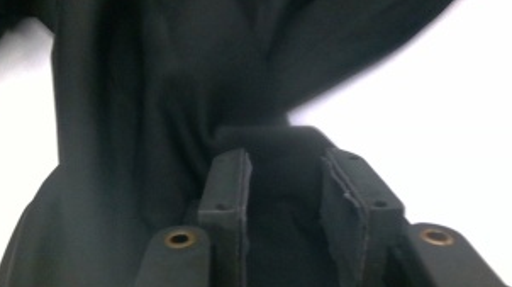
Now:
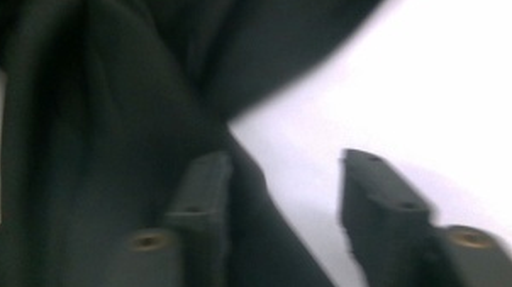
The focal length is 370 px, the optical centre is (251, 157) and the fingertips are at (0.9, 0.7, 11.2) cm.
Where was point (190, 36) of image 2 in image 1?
[259, 0]
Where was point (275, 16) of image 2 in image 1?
out of view
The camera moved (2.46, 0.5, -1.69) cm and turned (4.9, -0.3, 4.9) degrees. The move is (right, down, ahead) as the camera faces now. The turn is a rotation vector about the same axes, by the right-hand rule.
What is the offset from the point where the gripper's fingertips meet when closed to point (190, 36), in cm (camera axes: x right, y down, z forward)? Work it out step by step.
Match in image 1: (259, 0)
Lens distortion: small
Corrected for the turn = (259, 0) rotated by (-4.9, 0.3, -4.9) degrees = (249, 36)
Parallax in x = 249 - 190 = 59 px
Pixels from centre = 249 - 251 = -2 px
Depth = (focal length * move right - pixels from centre * move ahead) / parallax = (370 * 2.46 - (-2) * (-1.69)) / 59 = (910.2 - 3.38) / 59 = 906.82 / 59 = 15.4 cm
Right of the camera = (x - centre x) * depth / focal length = (190 - 251) * 15.4 / 370 = -2.5 cm
Down from the camera = (y - centre y) * depth / focal length = (36 - 157) * 15.4 / 370 = -5.0 cm
From the fingertips = (right, down, depth) - fingertips = (-2.5, -5.0, 15.4) - (0.9, 0.7, 11.2) = (-3.4, -5.7, 4.2) cm
Between the fingers? no
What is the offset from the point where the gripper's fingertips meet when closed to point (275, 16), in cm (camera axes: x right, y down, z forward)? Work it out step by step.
Match in image 1: out of view, so can't triangulate
Depth by eye ≈ 16.5 cm
Right of the camera = (x - centre x) * depth / focal length = (275 - 251) * 16.5 / 370 = 1.1 cm
Down from the camera = (y - centre y) * depth / focal length = (16 - 157) * 16.5 / 370 = -6.3 cm
From the fingertips = (right, down, depth) - fingertips = (1.1, -6.3, 16.5) - (0.9, 0.7, 11.2) = (0.2, -7.0, 5.3) cm
Between the fingers? no
